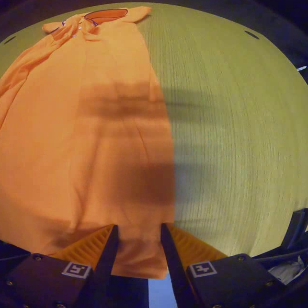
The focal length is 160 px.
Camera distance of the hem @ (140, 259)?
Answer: Somewhere near 4.7 in.
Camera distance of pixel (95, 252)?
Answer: Somewhere near 3.2 in.
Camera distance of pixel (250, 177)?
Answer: Somewhere near 5.6 in.
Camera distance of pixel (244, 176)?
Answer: Somewhere near 5.6 in.
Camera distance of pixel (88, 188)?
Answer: Somewhere near 5.0 in.
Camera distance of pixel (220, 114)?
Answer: Somewhere near 6.0 in.
